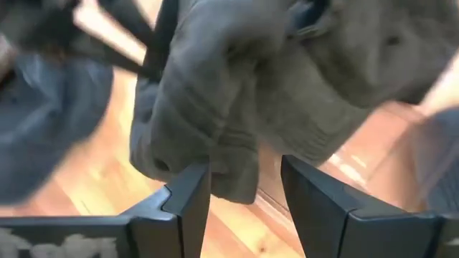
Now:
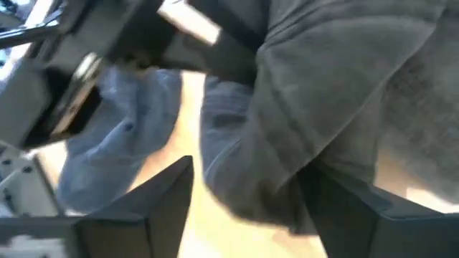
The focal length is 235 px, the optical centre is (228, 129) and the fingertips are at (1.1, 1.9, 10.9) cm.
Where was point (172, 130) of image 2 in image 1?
[99, 118]
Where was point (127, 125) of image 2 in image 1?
[51, 112]
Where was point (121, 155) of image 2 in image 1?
[43, 142]
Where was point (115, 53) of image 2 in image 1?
[31, 41]
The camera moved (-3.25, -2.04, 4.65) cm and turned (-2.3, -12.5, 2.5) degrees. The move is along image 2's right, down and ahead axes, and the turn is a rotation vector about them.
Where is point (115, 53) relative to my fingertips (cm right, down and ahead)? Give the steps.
Match in image 1: (31, 41)
Lens distortion: small, but the parallax is too slight for a reliable depth
Depth by eye ≈ 9.0 cm
Right of the camera = (x - centre x) * depth / focal length = (115 - 228) * 9.0 / 235 = -4.3 cm
Down from the camera = (y - centre y) * depth / focal length = (53 - 129) * 9.0 / 235 = -2.9 cm
Offset = (right, down, depth) - fingertips = (-4.3, -2.9, 9.0) - (1.1, 1.9, 10.9) = (-5.4, -4.8, -1.9) cm
Between the fingers? no
